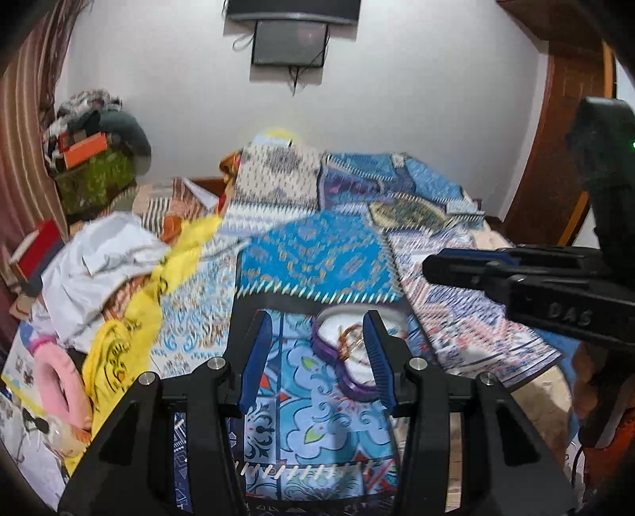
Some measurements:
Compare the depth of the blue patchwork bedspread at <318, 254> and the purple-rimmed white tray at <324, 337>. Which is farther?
The blue patchwork bedspread.
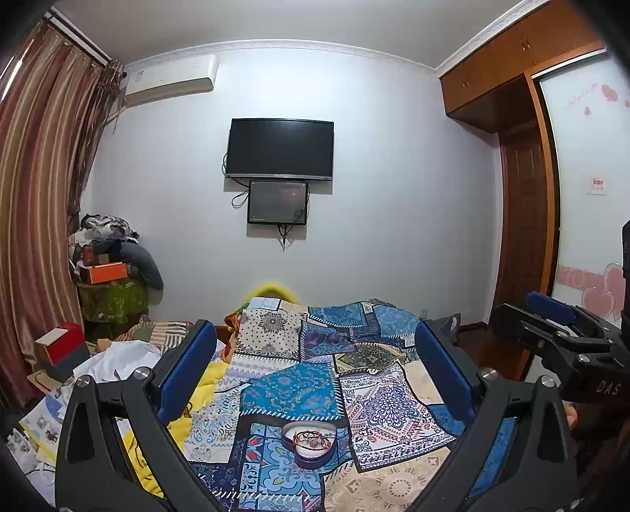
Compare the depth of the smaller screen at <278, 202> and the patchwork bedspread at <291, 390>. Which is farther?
The smaller screen.
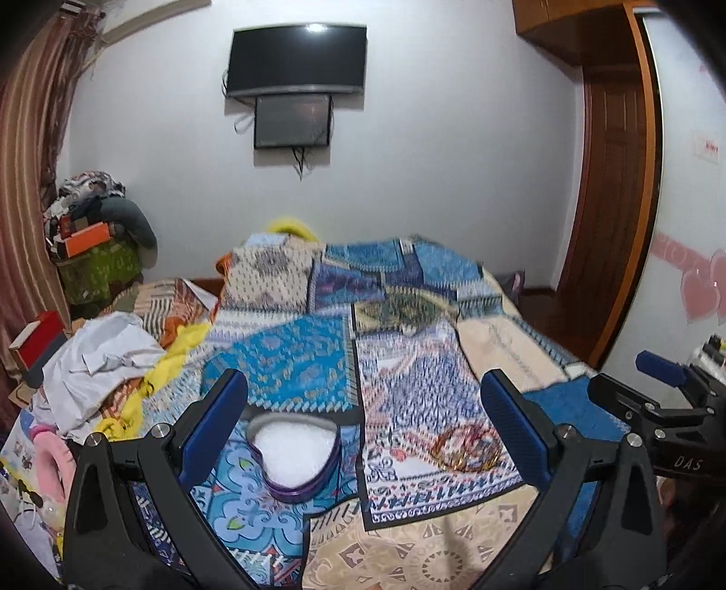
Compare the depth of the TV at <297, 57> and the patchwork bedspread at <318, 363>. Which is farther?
The TV.
